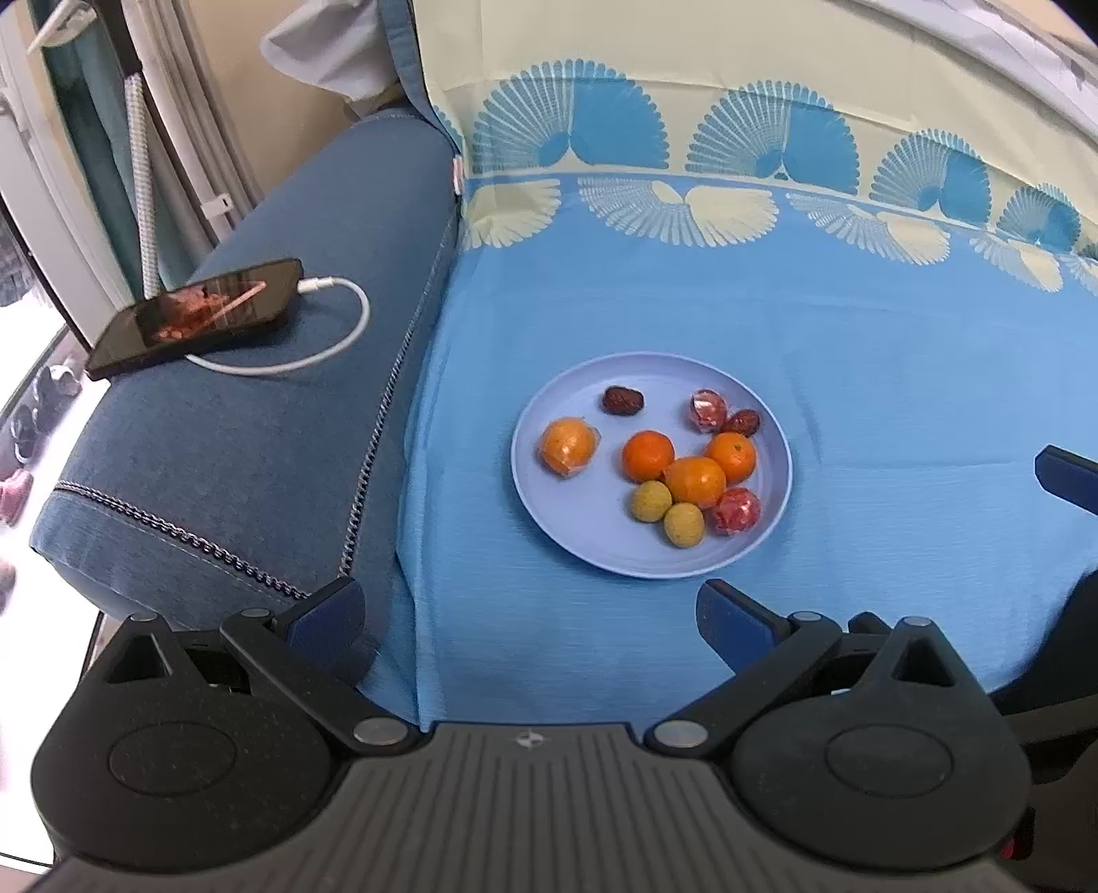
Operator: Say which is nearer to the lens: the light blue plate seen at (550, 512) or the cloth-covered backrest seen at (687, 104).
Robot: The light blue plate is in front.
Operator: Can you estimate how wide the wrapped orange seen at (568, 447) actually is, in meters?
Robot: My estimate is 0.04 meters.
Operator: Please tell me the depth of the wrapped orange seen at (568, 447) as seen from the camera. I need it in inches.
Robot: 14 inches.
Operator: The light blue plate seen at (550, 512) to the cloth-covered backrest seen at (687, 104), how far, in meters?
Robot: Estimated: 0.58 meters.
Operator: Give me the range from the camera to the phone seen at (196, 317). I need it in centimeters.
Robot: I'd estimate 26 centimeters.
